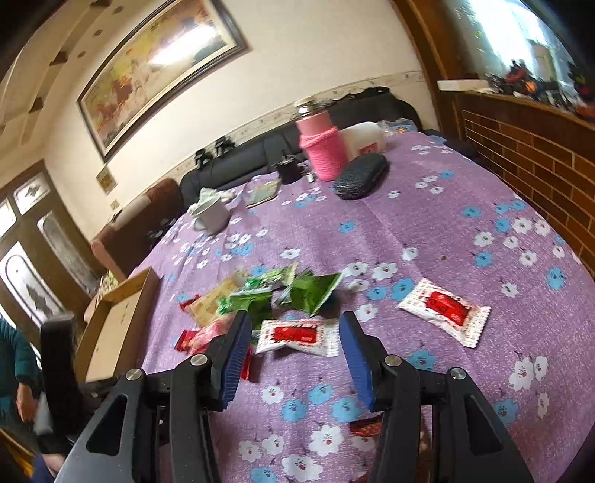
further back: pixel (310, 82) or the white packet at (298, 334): Pixel (310, 82).
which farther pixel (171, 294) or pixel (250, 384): Pixel (171, 294).
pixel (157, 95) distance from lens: 1343mm.
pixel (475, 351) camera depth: 118mm.
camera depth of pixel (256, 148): 1447mm.
